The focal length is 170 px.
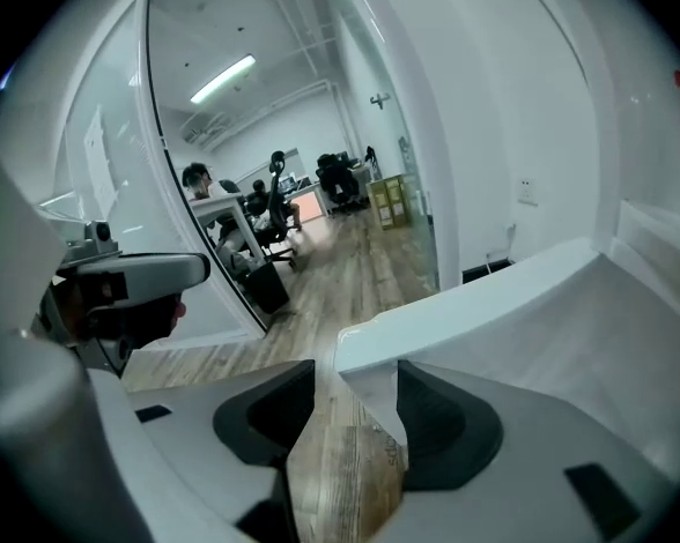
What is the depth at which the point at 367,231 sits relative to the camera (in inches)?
71.53

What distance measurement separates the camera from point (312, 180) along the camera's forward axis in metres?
3.820

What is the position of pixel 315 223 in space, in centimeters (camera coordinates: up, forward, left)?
(99.7, 357.1, 52.1)

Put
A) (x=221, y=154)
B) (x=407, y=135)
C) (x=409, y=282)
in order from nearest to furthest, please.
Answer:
(x=407, y=135) → (x=409, y=282) → (x=221, y=154)

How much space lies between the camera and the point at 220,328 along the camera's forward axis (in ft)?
2.990

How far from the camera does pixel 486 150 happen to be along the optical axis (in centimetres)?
36.4

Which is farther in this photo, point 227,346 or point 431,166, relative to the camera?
point 227,346

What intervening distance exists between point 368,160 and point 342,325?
337.9cm

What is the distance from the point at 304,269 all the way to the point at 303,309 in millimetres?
587

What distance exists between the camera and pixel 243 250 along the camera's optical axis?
1.389 metres

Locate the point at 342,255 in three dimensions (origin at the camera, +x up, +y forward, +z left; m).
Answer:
(0.131, 1.456, -0.023)

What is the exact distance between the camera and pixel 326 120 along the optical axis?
124.09 inches

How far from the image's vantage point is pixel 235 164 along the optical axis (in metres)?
3.777

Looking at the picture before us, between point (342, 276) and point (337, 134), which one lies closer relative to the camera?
point (342, 276)

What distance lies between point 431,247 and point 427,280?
0.216 metres

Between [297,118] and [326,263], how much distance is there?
3.872 meters

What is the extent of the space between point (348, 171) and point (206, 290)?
2.981m

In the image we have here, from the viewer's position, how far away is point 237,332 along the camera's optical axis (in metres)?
0.898

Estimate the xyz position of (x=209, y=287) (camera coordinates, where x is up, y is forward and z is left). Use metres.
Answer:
(-0.070, 0.737, 0.622)

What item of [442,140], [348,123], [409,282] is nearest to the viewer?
[442,140]

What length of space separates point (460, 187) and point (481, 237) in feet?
0.636

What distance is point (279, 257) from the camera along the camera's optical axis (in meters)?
1.719

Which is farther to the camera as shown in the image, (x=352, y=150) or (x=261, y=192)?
(x=352, y=150)
